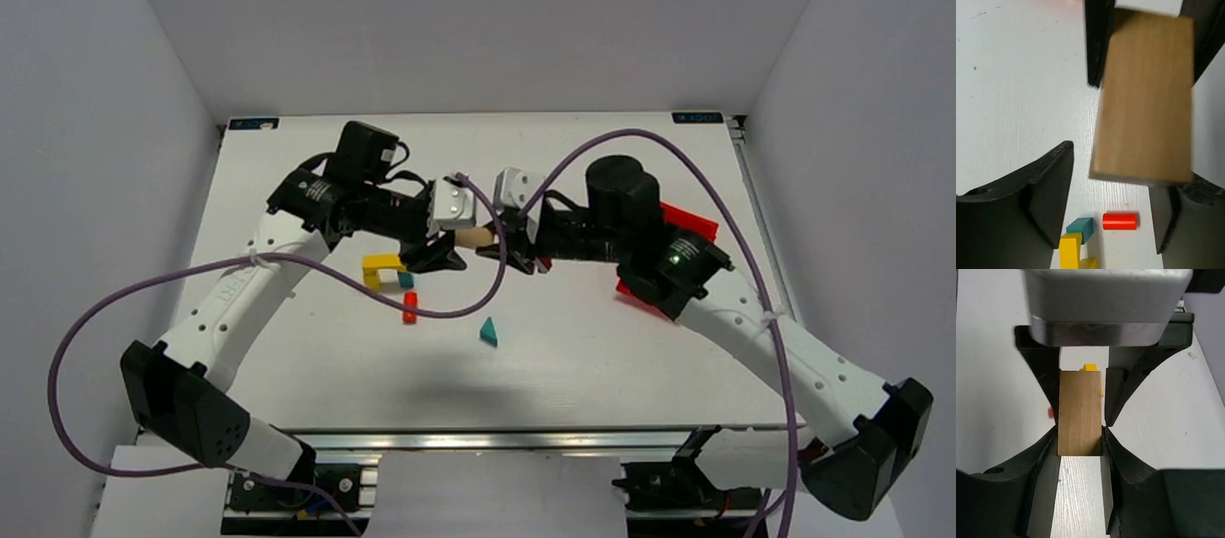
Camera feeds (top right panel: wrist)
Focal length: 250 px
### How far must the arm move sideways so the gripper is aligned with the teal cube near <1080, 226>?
From here, 0.048m to the left.

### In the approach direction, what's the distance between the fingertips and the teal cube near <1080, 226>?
Estimated 0.024m.

